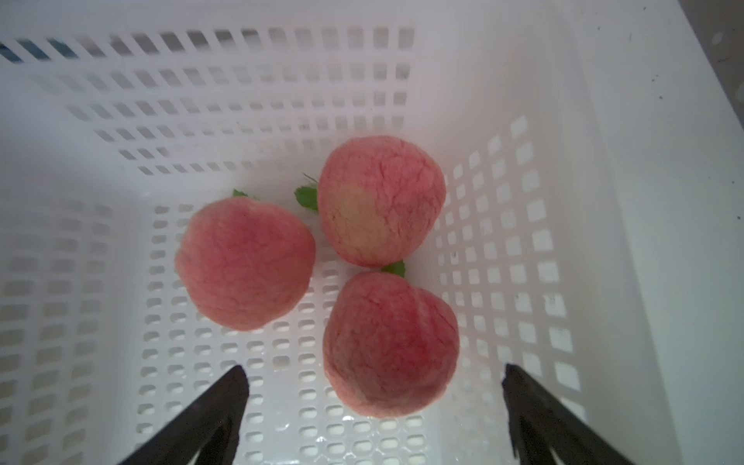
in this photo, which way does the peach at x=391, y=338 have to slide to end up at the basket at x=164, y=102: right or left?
Left

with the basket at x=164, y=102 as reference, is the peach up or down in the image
Down

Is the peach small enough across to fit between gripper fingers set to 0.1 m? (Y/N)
Y

